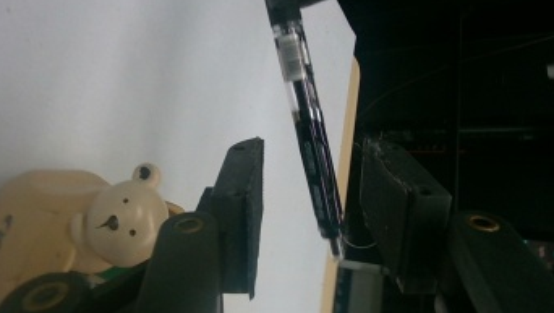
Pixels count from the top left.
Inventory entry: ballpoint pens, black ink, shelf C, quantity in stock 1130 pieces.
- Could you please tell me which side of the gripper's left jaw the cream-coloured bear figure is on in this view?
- The bear figure is to the left of the gripper's left jaw.
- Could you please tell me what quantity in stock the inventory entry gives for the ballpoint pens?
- The inventory entry gives a quantity of 1130 pieces.
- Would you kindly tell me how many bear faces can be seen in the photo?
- There is one bear face in the photo.
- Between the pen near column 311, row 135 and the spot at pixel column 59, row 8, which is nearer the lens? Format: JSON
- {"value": "pen near column 311, row 135"}
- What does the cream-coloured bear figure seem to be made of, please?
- Smooth plastic or a similar material
